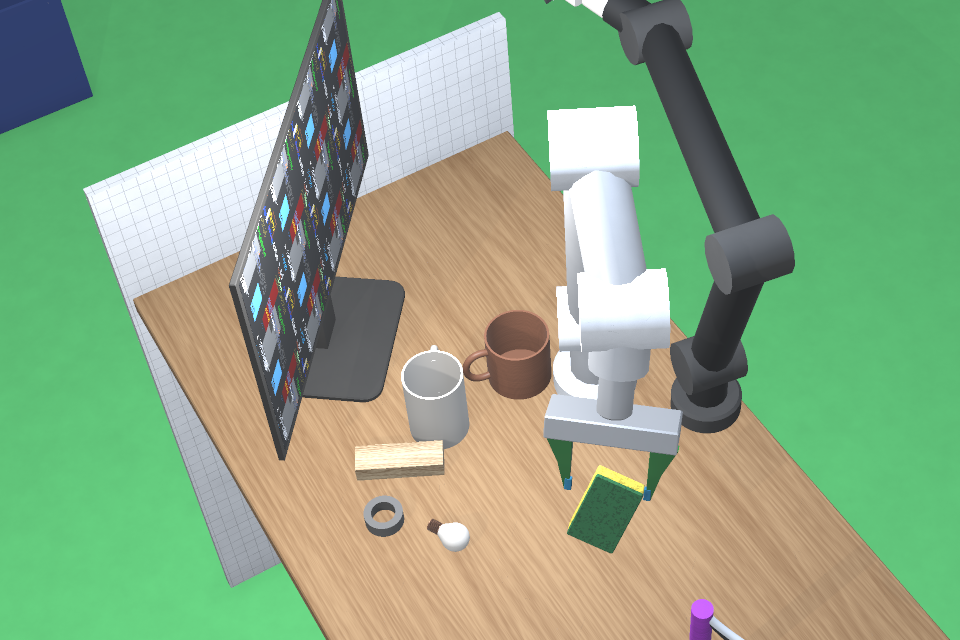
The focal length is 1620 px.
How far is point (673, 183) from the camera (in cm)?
363.0
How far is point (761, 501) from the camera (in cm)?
210.3
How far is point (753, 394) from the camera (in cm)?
324.2
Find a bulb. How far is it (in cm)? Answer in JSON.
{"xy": [450, 534], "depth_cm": 206.2}
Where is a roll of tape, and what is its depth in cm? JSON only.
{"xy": [385, 526], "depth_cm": 209.6}
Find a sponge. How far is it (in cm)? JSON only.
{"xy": [606, 509], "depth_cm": 186.2}
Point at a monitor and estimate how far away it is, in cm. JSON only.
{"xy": [311, 248], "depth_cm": 213.3}
